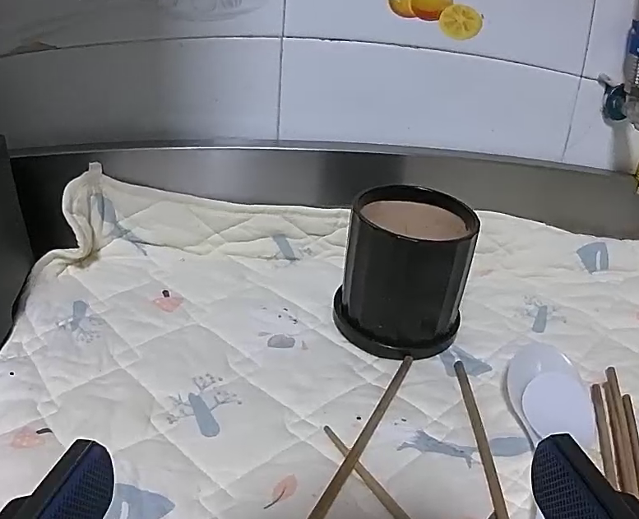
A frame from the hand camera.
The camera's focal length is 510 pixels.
Along the camera's viewing axis, the point at 354,25 is 18 in out.
Along the camera's viewing axis, the point at 358,49 is 18 in out.
Along the camera's viewing axis, the point at 593,370 is 16 in out.
Along the camera's viewing axis, the point at 236,335 is 16 in out.
Along the camera's viewing axis, the point at 442,127 is 20 in out.
Along the camera's viewing axis, the point at 415,516 is 11 in out.
